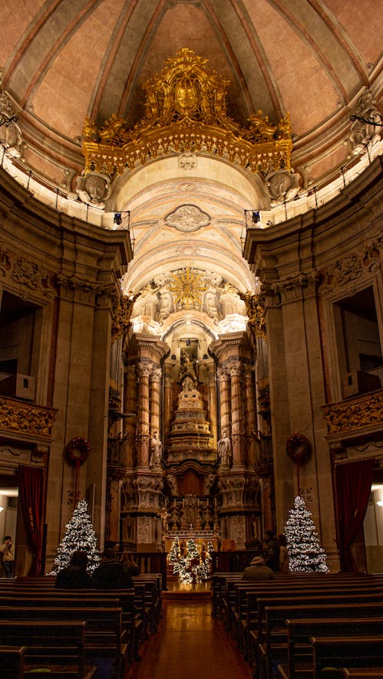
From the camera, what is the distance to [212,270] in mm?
25189

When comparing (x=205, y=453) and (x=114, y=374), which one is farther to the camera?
(x=205, y=453)

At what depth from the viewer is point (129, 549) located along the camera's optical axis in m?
18.5

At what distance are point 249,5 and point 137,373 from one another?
14.8 m

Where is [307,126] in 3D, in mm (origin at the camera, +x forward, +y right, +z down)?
(16080, 3243, -5981)

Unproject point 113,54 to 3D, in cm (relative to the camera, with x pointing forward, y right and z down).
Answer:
(1600, -218, -796)

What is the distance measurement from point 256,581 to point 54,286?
9.37m

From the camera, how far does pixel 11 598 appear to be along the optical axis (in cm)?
472

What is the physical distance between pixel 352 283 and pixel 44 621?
1129cm

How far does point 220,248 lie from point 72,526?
45.8 ft

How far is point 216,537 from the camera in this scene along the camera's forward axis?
2179cm

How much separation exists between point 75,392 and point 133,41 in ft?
33.0

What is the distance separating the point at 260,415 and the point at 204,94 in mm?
10283

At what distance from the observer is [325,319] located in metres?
14.0

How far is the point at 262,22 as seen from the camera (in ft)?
51.6

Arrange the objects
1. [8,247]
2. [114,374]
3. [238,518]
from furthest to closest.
[238,518] → [114,374] → [8,247]

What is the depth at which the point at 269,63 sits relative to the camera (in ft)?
52.9

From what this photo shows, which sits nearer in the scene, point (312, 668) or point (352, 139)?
point (312, 668)

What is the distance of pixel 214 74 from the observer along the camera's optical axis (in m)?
15.9

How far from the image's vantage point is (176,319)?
2667 centimetres

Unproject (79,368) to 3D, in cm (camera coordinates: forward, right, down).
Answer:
(1379, -269, 69)

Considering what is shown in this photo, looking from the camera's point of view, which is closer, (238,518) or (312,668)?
(312,668)

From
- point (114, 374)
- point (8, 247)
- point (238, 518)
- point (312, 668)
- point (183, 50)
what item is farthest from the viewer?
point (238, 518)
